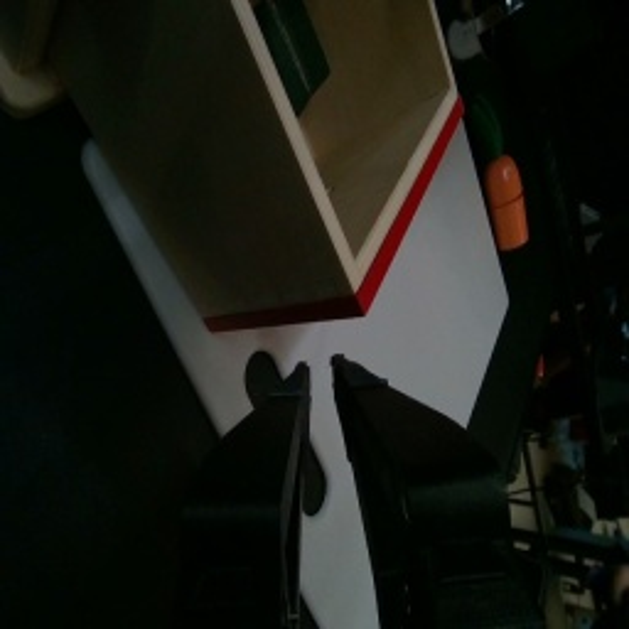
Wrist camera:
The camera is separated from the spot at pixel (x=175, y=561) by 162 millimeters.
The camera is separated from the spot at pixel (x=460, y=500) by 72 millimeters.
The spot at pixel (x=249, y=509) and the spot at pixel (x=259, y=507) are 2 millimeters apart.
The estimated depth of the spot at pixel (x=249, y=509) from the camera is 71 millimeters.
